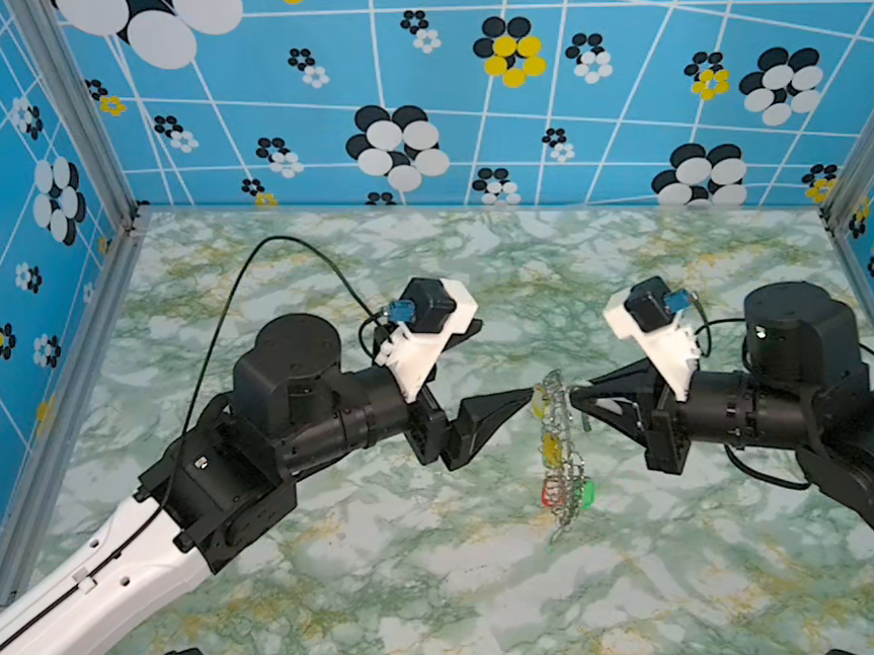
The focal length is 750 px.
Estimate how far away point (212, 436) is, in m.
0.525
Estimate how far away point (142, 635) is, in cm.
82.1
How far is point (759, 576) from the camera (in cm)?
85.8
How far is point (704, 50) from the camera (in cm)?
104.2
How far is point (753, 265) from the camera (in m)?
1.155
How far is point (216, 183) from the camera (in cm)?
123.4
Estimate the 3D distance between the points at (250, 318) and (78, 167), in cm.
35.7
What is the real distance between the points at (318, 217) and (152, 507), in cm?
78.0
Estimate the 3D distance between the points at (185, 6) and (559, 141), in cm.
57.5
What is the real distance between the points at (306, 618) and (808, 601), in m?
0.562
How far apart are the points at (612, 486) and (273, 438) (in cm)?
55.7
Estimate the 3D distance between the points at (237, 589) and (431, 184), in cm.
68.1
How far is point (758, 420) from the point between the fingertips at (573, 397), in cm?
15.9
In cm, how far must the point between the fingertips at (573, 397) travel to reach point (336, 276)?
27.0
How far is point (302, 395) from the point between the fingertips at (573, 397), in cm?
27.5
